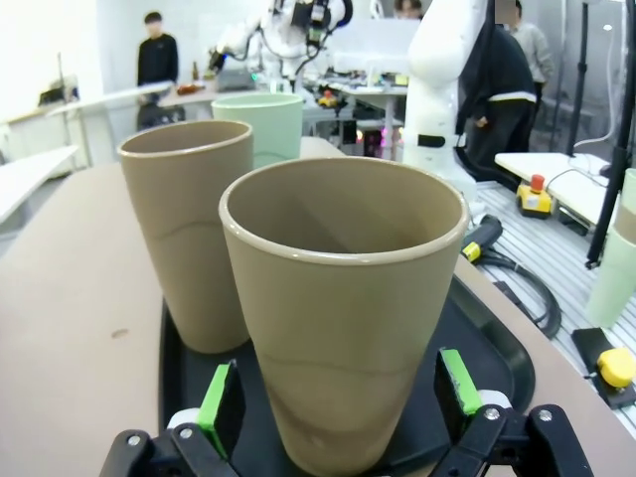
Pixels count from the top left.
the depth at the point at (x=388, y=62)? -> Approximately 193.6 centimetres.
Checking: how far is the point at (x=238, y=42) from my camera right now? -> About 181.1 centimetres from the camera.
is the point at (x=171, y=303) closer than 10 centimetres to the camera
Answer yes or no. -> no
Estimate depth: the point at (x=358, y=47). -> Depth: 199.1 centimetres.
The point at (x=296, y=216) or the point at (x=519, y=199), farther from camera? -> The point at (x=519, y=199), it's more distant.
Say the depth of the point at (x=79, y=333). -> Its depth is about 27.4 centimetres.
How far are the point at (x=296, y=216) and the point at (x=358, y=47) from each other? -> Close to 220.2 centimetres.
